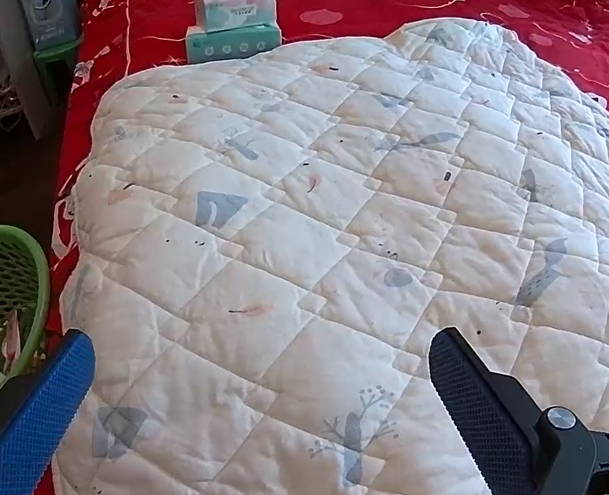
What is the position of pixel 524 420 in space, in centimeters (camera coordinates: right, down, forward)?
(4.6, 3.6, 7.2)

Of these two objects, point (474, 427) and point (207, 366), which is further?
point (207, 366)

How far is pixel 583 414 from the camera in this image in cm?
22.0

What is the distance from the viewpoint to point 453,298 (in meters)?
0.30

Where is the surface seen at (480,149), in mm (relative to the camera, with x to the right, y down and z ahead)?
(197, -105, 425)

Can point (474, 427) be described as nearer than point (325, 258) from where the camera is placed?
Yes

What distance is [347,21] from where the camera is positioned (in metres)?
0.72

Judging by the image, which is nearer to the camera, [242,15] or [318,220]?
[318,220]

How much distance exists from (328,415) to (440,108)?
40.2cm

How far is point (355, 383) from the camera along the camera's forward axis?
245 mm

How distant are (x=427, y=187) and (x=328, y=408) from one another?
24.0 cm

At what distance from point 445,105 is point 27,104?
1551 millimetres

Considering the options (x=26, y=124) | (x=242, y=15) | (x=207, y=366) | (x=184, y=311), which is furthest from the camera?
(x=26, y=124)

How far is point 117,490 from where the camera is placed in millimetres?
210

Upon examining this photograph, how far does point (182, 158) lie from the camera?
0.39 m

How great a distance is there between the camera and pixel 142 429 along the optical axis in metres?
0.23

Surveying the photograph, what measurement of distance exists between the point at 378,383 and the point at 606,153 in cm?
45.1

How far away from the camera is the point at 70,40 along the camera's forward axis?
1399 mm

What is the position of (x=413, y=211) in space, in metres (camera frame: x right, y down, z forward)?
(0.100, -0.032, 0.369)

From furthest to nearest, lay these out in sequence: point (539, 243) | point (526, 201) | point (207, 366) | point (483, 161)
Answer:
1. point (483, 161)
2. point (526, 201)
3. point (539, 243)
4. point (207, 366)

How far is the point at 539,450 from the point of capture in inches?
2.57

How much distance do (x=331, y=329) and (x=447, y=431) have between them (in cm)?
10.2

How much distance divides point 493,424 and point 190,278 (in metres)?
0.25
